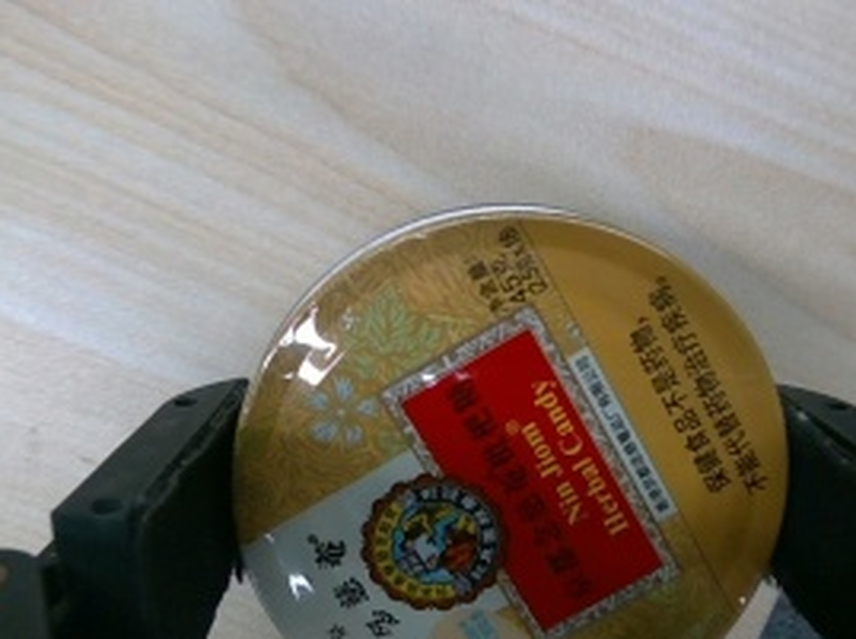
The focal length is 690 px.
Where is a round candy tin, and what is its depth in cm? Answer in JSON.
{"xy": [510, 468], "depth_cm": 7.4}
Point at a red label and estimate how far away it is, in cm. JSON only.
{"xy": [498, 421], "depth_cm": 7.3}
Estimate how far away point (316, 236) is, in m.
0.115
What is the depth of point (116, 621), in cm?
6.4
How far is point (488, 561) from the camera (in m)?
0.076
